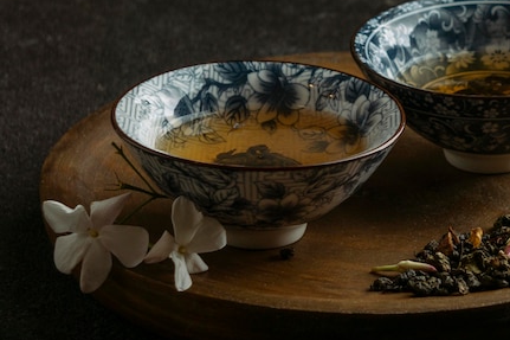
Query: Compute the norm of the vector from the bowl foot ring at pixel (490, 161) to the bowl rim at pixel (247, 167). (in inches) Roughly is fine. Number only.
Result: 5
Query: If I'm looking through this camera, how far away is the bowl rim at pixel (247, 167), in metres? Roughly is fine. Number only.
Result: 0.60
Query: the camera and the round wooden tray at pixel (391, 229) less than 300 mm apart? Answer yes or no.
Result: no
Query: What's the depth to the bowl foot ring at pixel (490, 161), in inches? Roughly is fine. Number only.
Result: 27
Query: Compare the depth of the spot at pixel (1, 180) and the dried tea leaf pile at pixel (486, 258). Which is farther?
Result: spot at pixel (1, 180)
